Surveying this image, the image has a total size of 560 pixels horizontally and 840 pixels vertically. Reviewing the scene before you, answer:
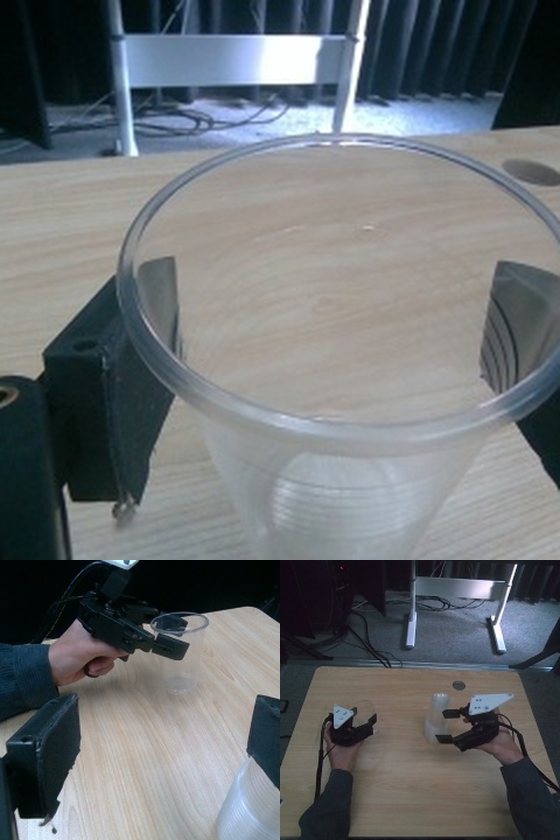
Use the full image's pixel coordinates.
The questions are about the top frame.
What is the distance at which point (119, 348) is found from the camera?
72mm

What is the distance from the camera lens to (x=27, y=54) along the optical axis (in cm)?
129.3

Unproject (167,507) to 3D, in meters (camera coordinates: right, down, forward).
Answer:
(-0.038, 0.076, 0.169)

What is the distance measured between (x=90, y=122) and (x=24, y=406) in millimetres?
1984

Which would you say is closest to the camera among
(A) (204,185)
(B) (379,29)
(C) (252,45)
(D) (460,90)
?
(A) (204,185)

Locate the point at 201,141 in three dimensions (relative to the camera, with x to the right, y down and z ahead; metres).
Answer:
(-0.279, -0.497, 1.820)

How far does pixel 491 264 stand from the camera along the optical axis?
3.64 inches

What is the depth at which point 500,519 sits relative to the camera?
175mm

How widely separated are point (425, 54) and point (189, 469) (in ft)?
8.036

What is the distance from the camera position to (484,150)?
17.54 inches

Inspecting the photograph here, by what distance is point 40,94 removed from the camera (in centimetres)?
135.4

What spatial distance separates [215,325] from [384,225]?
0.040m

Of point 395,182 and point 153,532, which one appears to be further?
point 153,532

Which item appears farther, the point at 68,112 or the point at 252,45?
the point at 68,112

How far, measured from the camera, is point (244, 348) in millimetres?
116

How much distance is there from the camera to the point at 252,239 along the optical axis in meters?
0.100

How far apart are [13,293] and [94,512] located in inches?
4.97
